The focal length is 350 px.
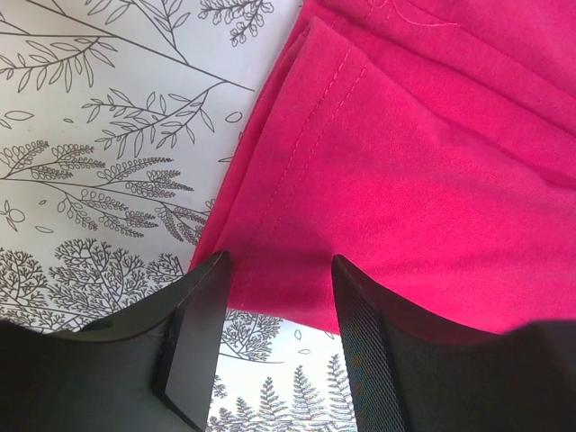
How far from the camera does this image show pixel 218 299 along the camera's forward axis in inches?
4.96

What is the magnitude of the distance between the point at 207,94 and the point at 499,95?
11.3cm

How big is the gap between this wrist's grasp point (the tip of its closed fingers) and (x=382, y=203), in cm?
5.1

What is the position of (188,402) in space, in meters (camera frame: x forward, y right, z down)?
(0.088, -0.023, 0.046)

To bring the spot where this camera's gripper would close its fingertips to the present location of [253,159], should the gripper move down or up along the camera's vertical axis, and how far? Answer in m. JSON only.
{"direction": "up", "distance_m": 0.041}

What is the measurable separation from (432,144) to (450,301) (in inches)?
3.39

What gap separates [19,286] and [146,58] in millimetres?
110

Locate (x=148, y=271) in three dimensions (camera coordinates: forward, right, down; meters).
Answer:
(0.153, -0.057, 0.023)

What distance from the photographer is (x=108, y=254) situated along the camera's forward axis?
14.8 centimetres

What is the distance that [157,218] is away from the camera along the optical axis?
14.4 centimetres

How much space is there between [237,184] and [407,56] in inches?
3.13

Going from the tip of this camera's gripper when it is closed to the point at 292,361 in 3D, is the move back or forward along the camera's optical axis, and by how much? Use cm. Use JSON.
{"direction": "forward", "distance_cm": 3.4}

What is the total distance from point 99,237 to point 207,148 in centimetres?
5.8

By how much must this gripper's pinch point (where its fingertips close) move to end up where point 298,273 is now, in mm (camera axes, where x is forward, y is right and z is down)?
(12, 9, 7)

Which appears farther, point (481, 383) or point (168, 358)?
point (168, 358)

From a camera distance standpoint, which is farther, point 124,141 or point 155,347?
point 124,141

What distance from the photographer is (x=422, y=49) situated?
125mm

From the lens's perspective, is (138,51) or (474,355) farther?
(138,51)

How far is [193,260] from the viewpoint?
0.152 metres

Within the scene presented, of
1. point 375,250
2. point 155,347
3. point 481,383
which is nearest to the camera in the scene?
point 481,383

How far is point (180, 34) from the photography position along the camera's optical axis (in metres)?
0.118

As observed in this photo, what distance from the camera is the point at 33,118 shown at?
124 millimetres

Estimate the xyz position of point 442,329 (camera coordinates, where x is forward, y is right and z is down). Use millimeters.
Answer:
(71, 33, 22)

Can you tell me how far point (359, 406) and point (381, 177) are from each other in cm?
8.8

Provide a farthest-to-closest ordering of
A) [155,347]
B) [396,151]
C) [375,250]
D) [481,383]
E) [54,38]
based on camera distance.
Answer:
[375,250] → [396,151] → [54,38] → [155,347] → [481,383]

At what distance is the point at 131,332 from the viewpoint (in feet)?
0.225

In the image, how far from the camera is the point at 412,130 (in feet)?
0.446
